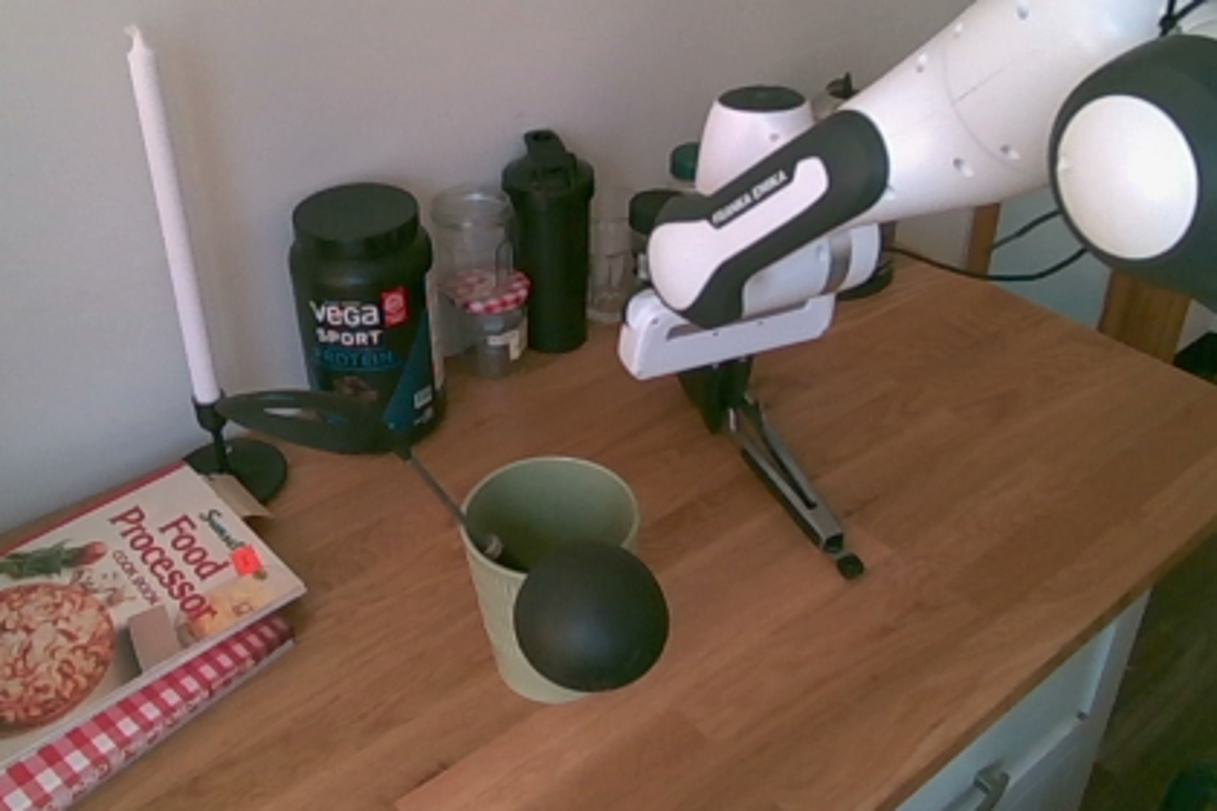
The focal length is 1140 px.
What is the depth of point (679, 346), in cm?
99.0
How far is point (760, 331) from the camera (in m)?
1.02
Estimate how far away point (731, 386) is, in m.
1.05
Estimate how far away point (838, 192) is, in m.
0.67
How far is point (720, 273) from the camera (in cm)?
77.9
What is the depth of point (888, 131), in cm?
65.1
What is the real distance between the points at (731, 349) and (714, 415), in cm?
8.5
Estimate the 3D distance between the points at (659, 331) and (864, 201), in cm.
33.1
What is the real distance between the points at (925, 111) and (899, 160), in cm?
3.1
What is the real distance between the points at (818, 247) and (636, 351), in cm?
21.6
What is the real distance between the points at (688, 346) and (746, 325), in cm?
5.6
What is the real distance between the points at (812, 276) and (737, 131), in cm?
12.9
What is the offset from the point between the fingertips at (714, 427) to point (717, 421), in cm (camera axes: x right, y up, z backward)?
0.0, 0.8, 2.0
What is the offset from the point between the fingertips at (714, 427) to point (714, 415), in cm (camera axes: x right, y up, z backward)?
-0.3, 1.4, 2.6
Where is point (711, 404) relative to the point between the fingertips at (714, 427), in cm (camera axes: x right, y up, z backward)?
-0.8, 2.6, 3.6
